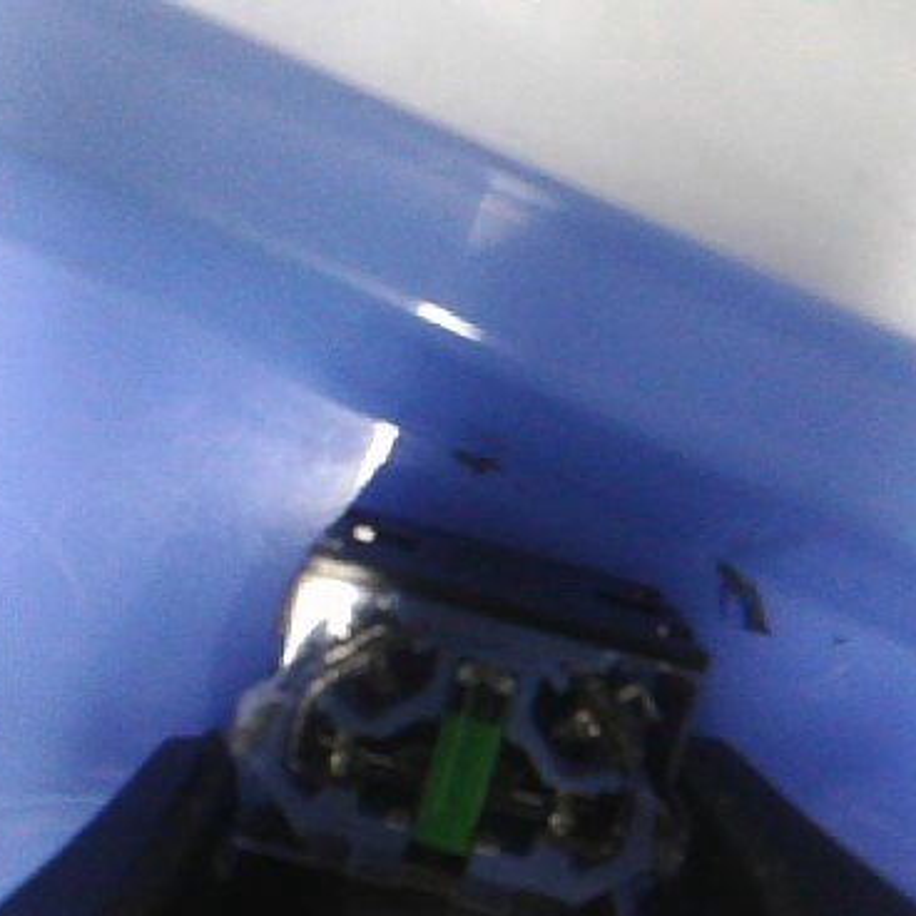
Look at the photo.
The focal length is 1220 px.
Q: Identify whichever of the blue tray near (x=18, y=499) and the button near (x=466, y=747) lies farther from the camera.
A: the blue tray
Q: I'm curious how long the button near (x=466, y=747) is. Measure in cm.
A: 1.2 cm
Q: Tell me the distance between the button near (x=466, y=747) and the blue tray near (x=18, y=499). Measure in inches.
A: 2.4 in
